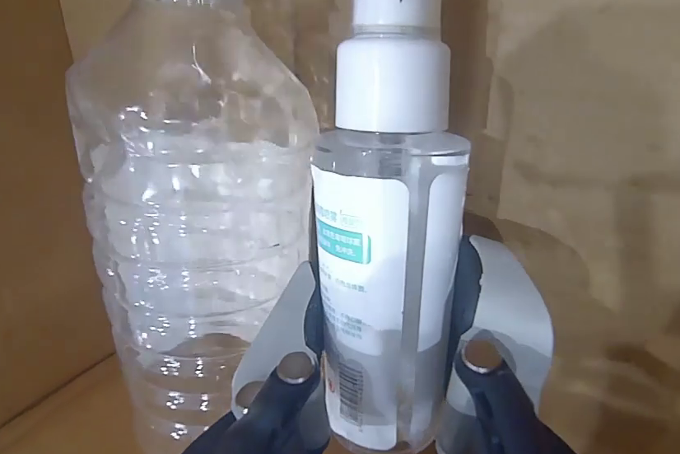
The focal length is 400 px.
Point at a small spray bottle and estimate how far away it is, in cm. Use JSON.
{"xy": [391, 170], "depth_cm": 8.2}
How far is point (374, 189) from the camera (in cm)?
8.3
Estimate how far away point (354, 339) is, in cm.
10.0
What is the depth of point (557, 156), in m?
0.100
